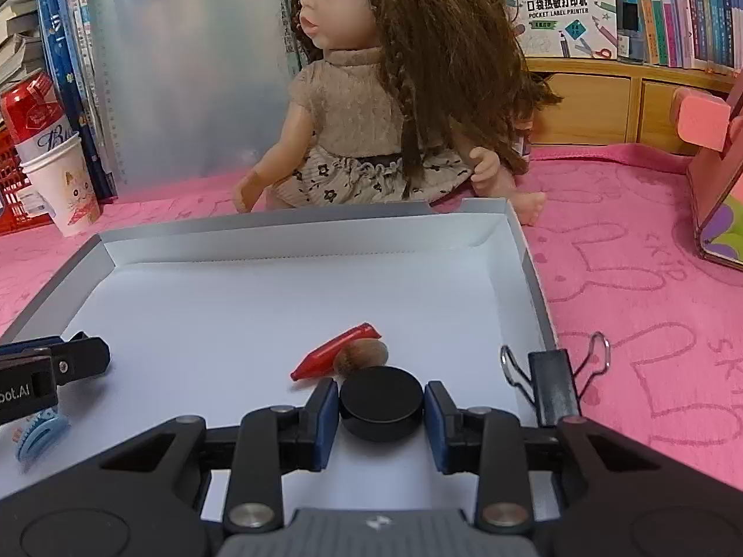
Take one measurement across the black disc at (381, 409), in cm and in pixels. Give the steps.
Real span: about 2.8 cm
Edges: (381, 366), (381, 442)
Span in the image = 442 - 366 = 76 px
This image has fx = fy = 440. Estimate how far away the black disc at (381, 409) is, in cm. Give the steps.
Depth = focal length * real span / span in the image = 440 * 2.8 / 76 = 16.2 cm
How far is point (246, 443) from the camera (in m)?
0.079
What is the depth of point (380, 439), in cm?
15.4
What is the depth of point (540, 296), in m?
0.177
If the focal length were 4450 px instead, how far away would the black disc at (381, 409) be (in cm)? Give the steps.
Depth = focal length * real span / span in the image = 4450 * 2.8 / 76 = 163.9 cm
